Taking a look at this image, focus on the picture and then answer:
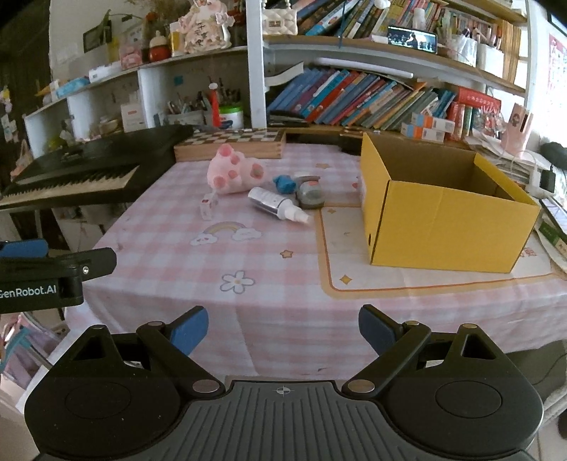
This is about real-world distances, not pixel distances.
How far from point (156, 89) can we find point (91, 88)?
0.402 meters

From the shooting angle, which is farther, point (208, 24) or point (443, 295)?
point (208, 24)

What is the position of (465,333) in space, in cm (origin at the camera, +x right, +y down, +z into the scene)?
(6.2, 3.0, 7.2)

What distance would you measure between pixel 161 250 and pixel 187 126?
0.562 m

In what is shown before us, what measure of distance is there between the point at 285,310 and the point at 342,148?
0.532 m

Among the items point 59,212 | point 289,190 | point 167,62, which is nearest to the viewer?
point 289,190

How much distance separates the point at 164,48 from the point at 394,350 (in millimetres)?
948

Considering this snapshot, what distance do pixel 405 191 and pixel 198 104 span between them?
88.0 cm

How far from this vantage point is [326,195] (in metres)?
0.470

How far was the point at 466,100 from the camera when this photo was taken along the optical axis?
662mm

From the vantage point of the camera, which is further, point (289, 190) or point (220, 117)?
point (220, 117)

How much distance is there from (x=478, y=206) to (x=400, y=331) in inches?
9.80

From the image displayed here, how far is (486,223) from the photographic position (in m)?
0.254

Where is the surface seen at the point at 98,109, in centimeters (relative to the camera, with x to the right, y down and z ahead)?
(-86.4, -62.7, 87.7)

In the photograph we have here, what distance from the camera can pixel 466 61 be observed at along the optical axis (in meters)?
0.506

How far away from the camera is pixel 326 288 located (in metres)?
0.294

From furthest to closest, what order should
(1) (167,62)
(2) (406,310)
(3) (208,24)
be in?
(1) (167,62)
(3) (208,24)
(2) (406,310)

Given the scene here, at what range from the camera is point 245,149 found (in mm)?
616

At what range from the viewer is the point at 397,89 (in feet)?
2.232

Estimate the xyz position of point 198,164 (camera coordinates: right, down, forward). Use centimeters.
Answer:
(-21.8, -20.5, 62.3)

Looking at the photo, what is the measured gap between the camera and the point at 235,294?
0.289m

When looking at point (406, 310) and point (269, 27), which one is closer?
point (406, 310)

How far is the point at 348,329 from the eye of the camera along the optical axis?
287 millimetres
